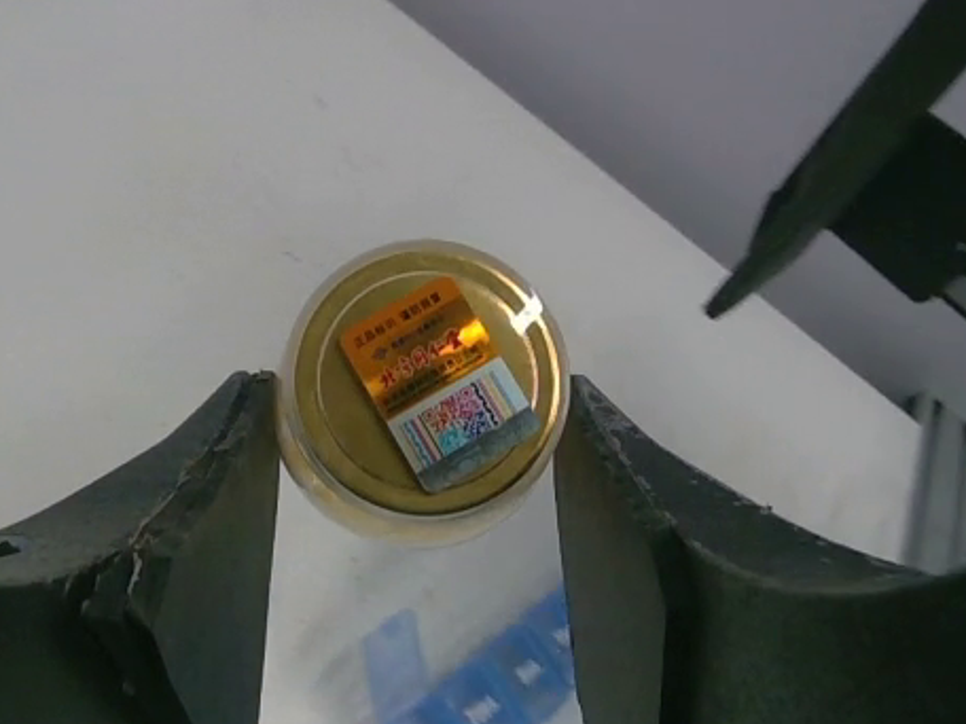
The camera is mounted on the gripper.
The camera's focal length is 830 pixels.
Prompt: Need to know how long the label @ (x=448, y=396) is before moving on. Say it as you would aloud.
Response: One inch

